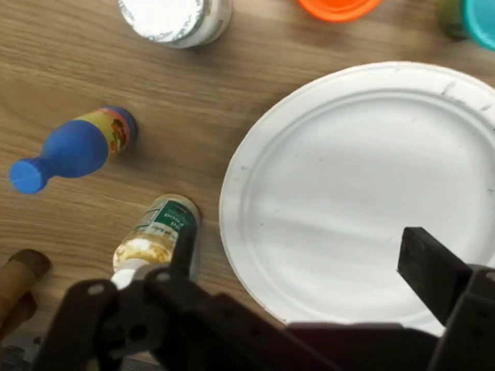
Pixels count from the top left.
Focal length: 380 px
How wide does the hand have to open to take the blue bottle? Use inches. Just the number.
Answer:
1.2
